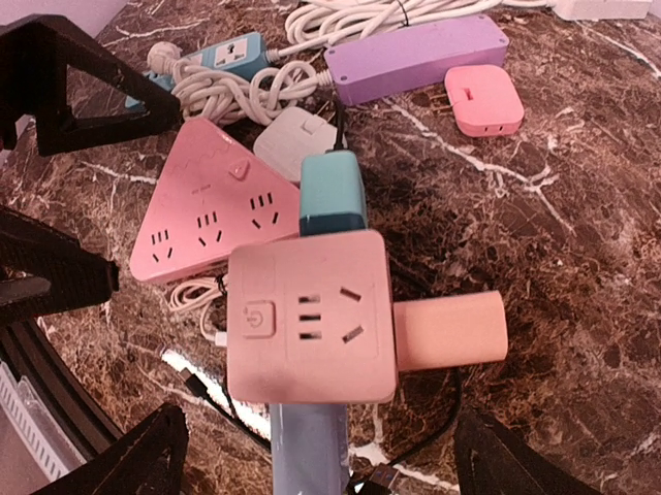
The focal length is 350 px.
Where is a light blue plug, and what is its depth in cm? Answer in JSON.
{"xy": [334, 206], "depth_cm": 14.4}
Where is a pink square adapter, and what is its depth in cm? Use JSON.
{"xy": [488, 107], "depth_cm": 23.9}
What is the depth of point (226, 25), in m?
0.369
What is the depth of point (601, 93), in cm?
23.6
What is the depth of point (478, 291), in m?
0.217
